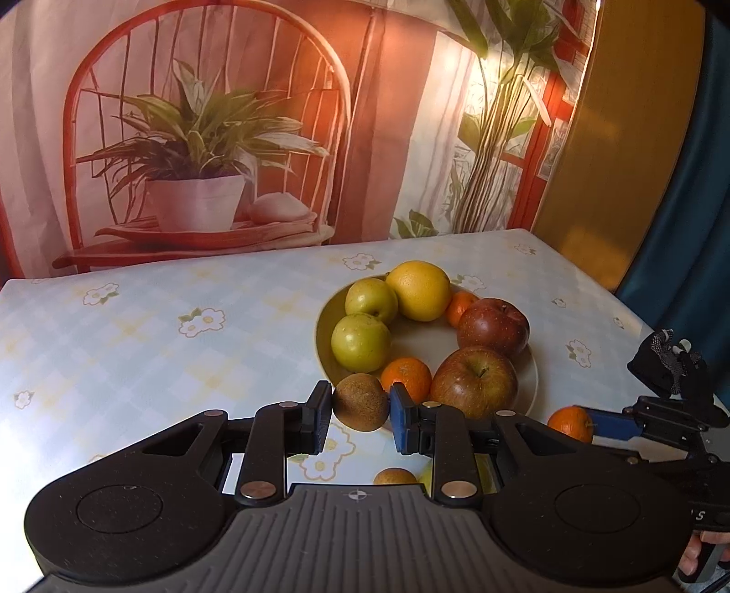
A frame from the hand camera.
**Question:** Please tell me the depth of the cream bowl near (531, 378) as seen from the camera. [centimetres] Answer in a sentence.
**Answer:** Seen from the camera, the cream bowl near (531, 378) lies at a depth of 26.0 cm.

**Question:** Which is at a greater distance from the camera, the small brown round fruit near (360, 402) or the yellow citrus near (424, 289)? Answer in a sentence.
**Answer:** When the small brown round fruit near (360, 402) and the yellow citrus near (424, 289) are compared by camera distance, the farther is the yellow citrus.

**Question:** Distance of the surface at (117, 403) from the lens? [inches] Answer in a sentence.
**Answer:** From where the picture was taken, the surface at (117, 403) is about 8.1 in away.

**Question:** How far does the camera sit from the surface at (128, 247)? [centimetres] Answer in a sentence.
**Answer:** In this image, the depth of the surface at (128, 247) is roughly 41.2 cm.

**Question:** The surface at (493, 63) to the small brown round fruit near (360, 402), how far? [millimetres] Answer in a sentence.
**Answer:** distance from the surface at (493, 63) to the small brown round fruit near (360, 402) is roughly 575 mm

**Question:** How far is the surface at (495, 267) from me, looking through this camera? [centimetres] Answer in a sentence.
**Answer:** The distance from the camera to the surface at (495, 267) is 45.1 cm.

